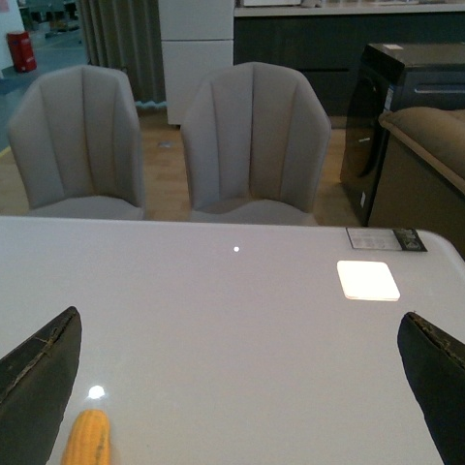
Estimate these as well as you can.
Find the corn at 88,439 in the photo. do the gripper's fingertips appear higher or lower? The gripper's fingertips are higher in the photo.
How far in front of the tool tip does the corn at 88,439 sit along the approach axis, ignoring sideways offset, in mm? The remaining forward travel before the fingers are even with the corn at 88,439 is 150 mm.
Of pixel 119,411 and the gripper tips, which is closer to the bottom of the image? Pixel 119,411 is nearer the bottom of the image than the gripper tips.
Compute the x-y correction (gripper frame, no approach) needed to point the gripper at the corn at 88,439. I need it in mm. Aligning the claw with the corn at 88,439 in the tool frame takes 125 mm to the left and 291 mm down.
